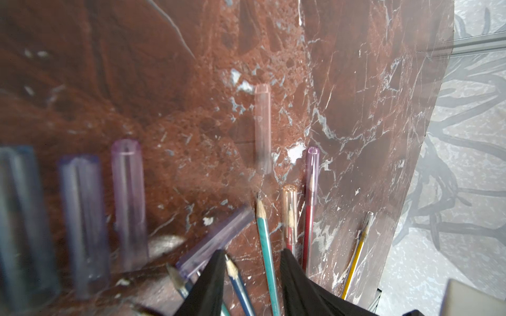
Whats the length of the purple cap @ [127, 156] approx. 0.054 m
